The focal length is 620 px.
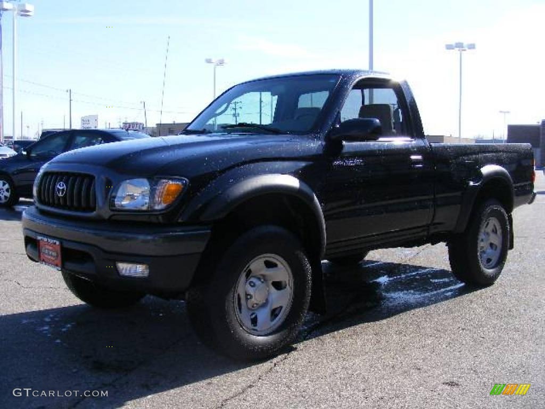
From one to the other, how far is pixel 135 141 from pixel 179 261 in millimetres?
1203

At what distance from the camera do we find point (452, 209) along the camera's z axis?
5.51 metres

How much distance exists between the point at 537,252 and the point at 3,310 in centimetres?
649

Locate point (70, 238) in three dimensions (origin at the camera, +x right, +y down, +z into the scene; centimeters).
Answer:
(-123, 21, 375)

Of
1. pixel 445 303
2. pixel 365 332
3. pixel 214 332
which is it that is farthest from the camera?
pixel 445 303

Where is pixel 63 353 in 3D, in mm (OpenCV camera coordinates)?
(-1368, 978, 4043)

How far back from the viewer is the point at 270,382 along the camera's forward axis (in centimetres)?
360

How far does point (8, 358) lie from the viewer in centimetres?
393

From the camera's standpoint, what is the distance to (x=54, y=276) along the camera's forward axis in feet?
20.6

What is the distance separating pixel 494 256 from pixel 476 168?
1.07 metres

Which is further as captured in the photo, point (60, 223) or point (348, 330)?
point (348, 330)

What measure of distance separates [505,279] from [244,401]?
4.10 m

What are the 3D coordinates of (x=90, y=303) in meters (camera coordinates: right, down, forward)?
(-1.48, 0.80, 5.02)

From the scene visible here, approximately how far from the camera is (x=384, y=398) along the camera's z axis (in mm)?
3363

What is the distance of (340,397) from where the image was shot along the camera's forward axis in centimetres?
337

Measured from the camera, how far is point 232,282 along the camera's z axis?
3.71m

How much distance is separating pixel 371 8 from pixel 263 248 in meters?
23.4

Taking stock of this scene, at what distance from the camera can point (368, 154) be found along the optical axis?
4660 mm

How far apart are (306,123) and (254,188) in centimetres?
101

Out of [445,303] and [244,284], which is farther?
[445,303]

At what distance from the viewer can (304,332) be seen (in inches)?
181

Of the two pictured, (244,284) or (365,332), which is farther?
(365,332)

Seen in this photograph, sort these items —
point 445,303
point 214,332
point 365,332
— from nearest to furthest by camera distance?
1. point 214,332
2. point 365,332
3. point 445,303
